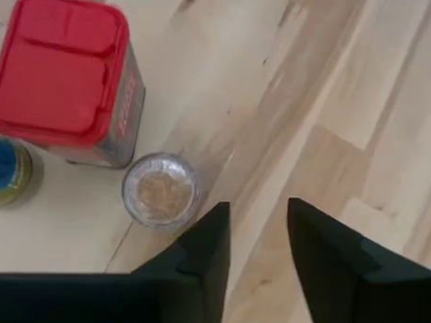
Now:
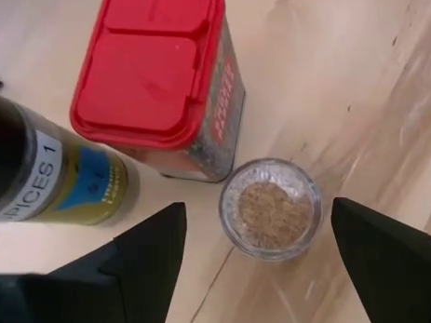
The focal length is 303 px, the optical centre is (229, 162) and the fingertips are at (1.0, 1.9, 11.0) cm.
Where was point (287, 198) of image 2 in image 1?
[174, 183]
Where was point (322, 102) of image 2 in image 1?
[209, 105]
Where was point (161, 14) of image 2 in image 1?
[73, 33]
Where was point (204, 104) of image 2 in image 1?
[111, 111]
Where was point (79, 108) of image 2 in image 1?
out of view
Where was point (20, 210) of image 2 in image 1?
out of view
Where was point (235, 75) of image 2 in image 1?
[136, 80]
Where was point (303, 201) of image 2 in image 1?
[185, 186]
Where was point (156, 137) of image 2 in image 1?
[70, 136]
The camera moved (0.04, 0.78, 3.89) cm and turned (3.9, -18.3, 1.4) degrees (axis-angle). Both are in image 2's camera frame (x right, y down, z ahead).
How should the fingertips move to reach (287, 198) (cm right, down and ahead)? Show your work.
Same point in image 1: (174, 183)
Lens distortion: small
With the camera's turn undone = (174, 183) rotated by (-3.9, 18.3, -1.4) degrees = (272, 204)
Parallax in x = 272 - 287 = -15 px
Pixels from centre = 272 - 229 = 43 px
Depth = (focal length * move right - pixels from centre * move ahead) / parallax = (303 * 0.04 - 43 * 3.89) / (-15) = (12.12 - 167.27) / (-15) = -155.15 / (-15) = 10.3 cm
Right of the camera = (x - centre x) * depth / focal length = (287 - 229) * 10.3 / 303 = 2.0 cm
Down from the camera = (y - centre y) * depth / focal length = (198 - 162) * 10.3 / 303 = 1.2 cm
Offset = (right, down, depth) - fingertips = (2.0, 1.2, 10.3) - (1.0, 1.9, 11.0) = (1.0, -0.7, -0.7) cm
Between the fingers? yes
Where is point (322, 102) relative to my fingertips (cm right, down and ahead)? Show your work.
Same point in image 1: (209, 105)
Lens distortion: small
With the camera's turn undone = (209, 105) rotated by (-3.9, 18.3, -1.4) degrees = (306, 124)
Parallax in y = 124 - 102 = 22 px
Pixels from centre = 124 - 162 = -38 px
Depth = (focal length * move down - pixels from centre * move ahead) / parallax = (303 * 0.78 - (-38) * 3.89) / 22 = (236.34 - (-147.82)) / 22 = 384.16 / 22 = 17.5 cm
Right of the camera = (x - centre x) * depth / focal length = (322 - 229) * 17.5 / 303 = 5.4 cm
Down from the camera = (y - centre y) * depth / focal length = (102 - 162) * 17.5 / 303 = -3.5 cm
Offset = (right, down, depth) - fingertips = (5.4, -3.5, 17.5) - (1.0, 1.9, 11.0) = (4.4, -5.4, 6.5) cm
Between the fingers? no
